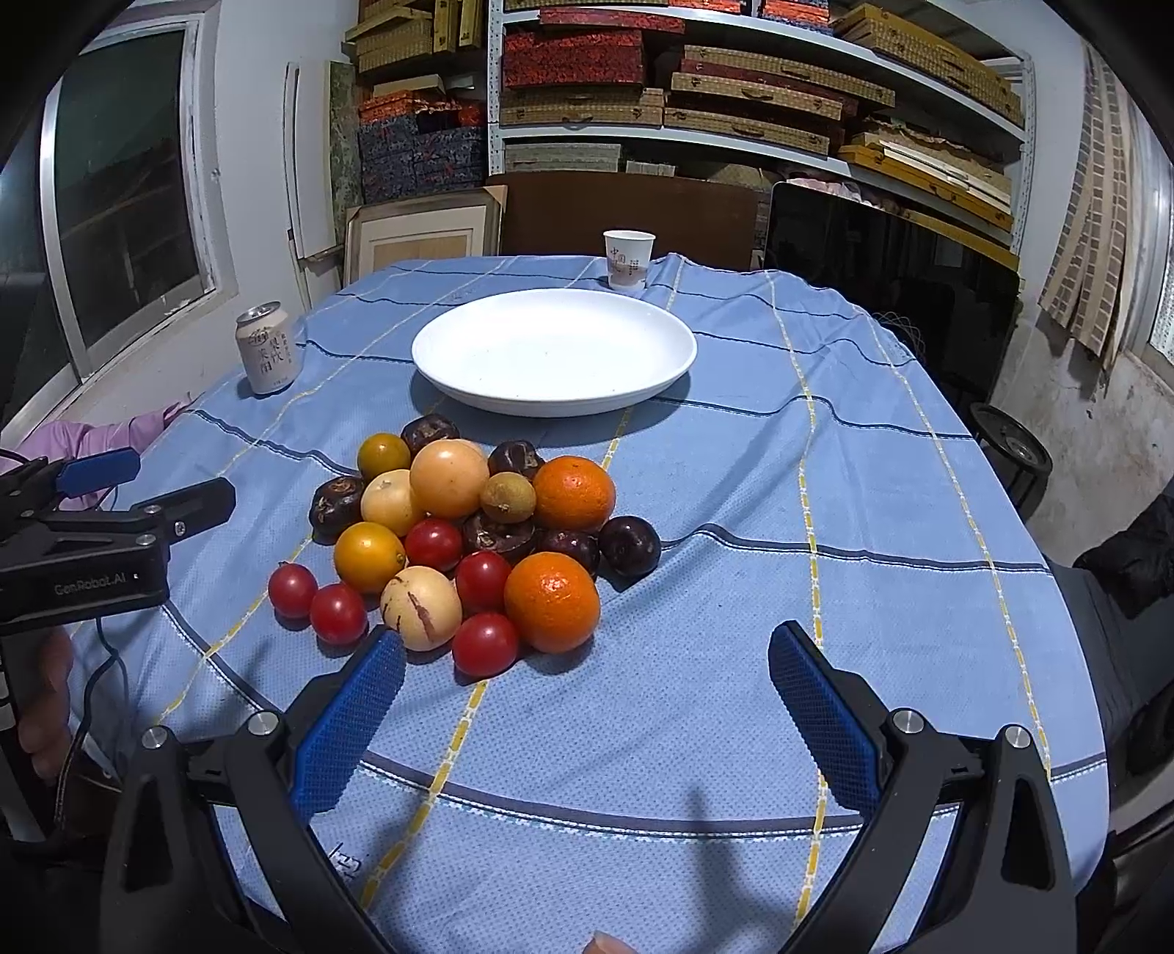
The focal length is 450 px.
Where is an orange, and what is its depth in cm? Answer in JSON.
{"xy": [552, 601], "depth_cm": 18.2}
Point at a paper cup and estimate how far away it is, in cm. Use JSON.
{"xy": [629, 249], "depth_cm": 54.8}
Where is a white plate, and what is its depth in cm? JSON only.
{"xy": [540, 352], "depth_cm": 41.8}
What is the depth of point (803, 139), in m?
0.940
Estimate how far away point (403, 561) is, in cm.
21.7
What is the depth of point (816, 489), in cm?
29.2
